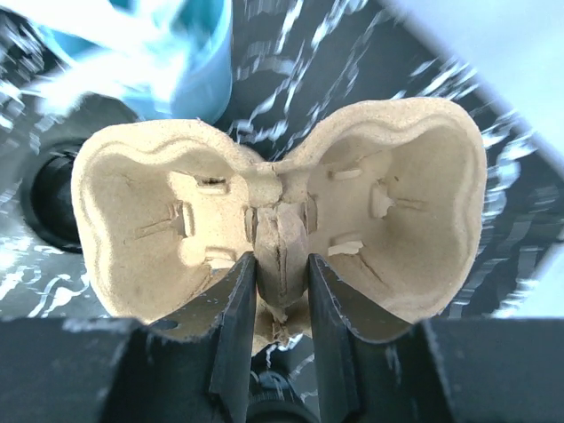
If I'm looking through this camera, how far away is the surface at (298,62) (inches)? Estimated at 14.2 in.
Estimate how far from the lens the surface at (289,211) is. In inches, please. I'd estimate 5.2 in.
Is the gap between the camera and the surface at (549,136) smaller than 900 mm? yes
